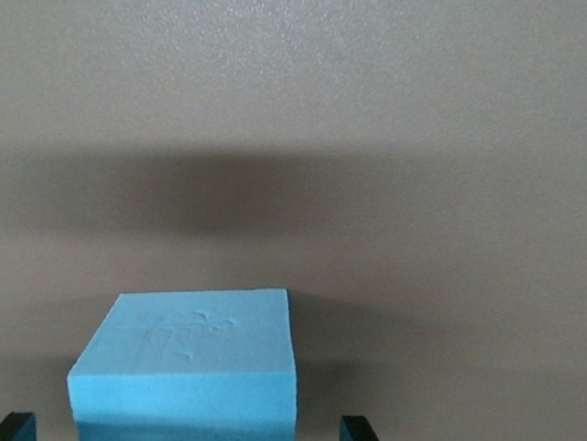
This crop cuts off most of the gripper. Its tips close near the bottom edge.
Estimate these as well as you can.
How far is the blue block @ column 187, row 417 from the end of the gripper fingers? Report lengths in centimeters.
That's about 3.6 centimeters.
